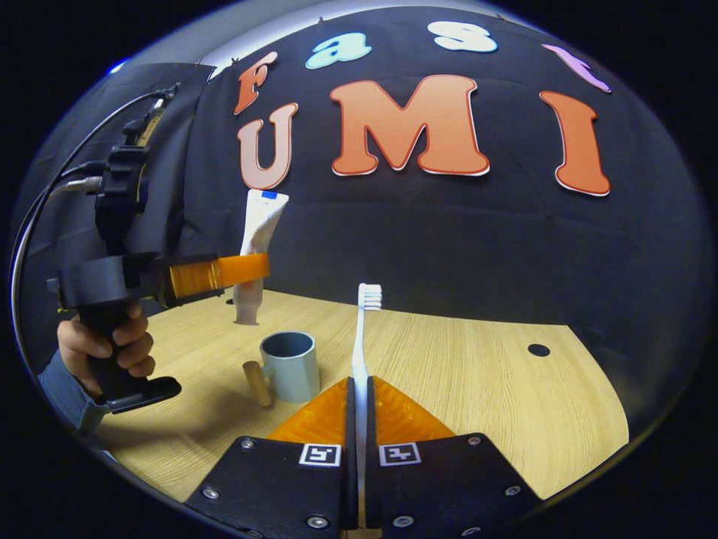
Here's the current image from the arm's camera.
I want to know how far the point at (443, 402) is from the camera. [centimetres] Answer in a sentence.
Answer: The distance from the camera to the point at (443, 402) is 26.4 centimetres.
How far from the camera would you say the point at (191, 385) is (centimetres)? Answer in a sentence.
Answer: The range from the camera to the point at (191, 385) is 26.1 centimetres.
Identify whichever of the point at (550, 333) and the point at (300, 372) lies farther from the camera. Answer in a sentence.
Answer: Between the point at (300, 372) and the point at (550, 333), the one that lies farther from the camera is the point at (550, 333).
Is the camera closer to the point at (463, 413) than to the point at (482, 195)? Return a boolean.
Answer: True
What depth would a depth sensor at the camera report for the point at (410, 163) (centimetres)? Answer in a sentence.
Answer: By my estimate, the point at (410, 163) is 46.1 centimetres from the camera.
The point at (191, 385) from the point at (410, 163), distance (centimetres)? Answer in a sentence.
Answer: As the crow flies, the point at (191, 385) to the point at (410, 163) is 62.7 centimetres.
